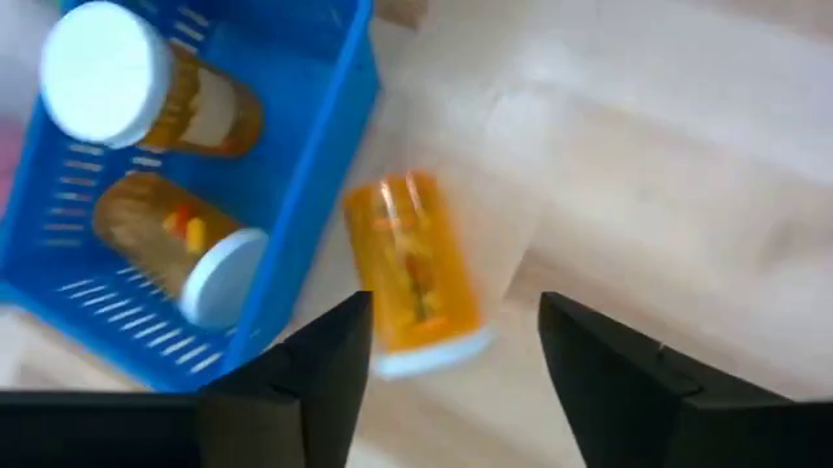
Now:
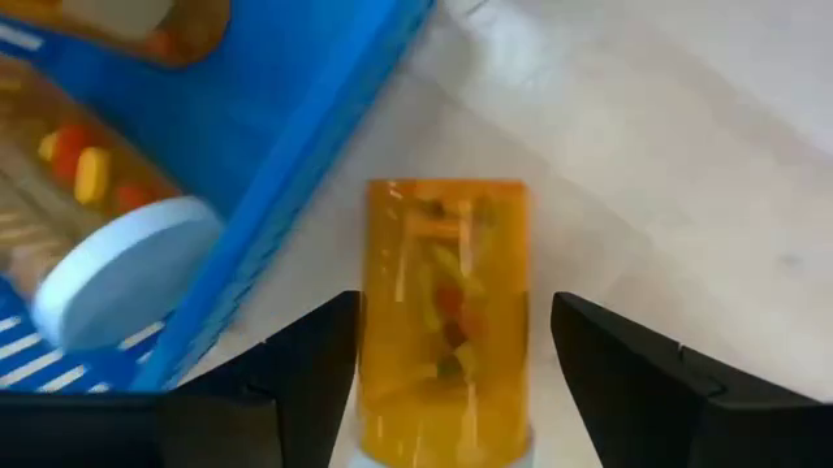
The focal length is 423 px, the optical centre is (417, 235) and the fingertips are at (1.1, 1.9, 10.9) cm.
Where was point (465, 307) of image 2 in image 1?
[422, 269]
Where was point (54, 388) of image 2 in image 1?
[186, 359]
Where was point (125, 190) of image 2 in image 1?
[214, 236]
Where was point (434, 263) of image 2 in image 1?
[395, 245]
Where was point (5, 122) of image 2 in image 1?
[145, 213]
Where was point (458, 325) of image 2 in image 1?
[421, 283]
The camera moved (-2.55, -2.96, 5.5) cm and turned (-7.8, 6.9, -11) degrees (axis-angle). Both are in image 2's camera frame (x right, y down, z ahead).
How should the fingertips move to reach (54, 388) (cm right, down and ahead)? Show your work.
Same point in image 1: (186, 359)
Lens distortion: small
Corrected for the turn = (186, 359) rotated by (7.8, -6.9, 11) degrees = (106, 253)
Shift in y = 253 − 388 = -135 px
Pixels from centre = 253 − 235 = 18 px
Depth = (focal length × move down − pixels from centre × move ahead) / shift = (423 × (-2.96) − 18 × 5.5) / (-135) = (-1252.08 − 99) / (-135) = -1351.08 / (-135) = 10.0 cm
Right of the camera = (x − centre x) × depth / focal length = (54 − 417) × 10.0 / 423 = -8.6 cm
Down from the camera = (y − centre y) × depth / focal length = (388 − 235) × 10.0 / 423 = 3.6 cm
Offset = (right, down, depth) − fingertips = (-8.6, 3.6, 10.0) − (1.1, 1.9, 10.9) = (-9.7, 1.7, -0.9) cm
Between the fingers? no
